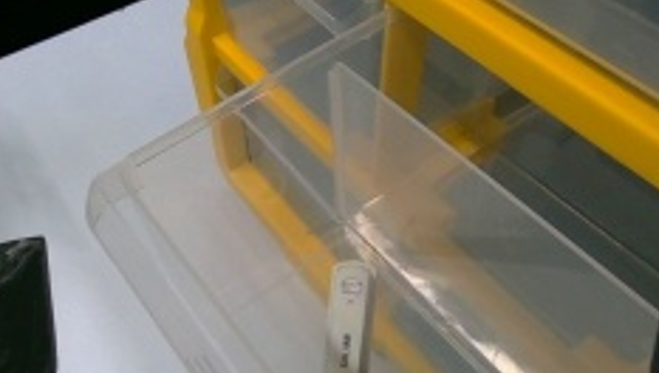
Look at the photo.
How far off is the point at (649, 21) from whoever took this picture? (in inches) Roughly 5.2 in from the viewpoint.
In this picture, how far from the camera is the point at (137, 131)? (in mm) It's roughly 437 mm from the lens.
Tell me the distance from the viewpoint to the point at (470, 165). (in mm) About 152 mm from the camera.
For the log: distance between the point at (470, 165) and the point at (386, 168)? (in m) ~0.039 m
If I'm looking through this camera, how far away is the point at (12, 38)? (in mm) Roughly 626 mm from the viewpoint.
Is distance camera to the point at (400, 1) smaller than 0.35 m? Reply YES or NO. YES
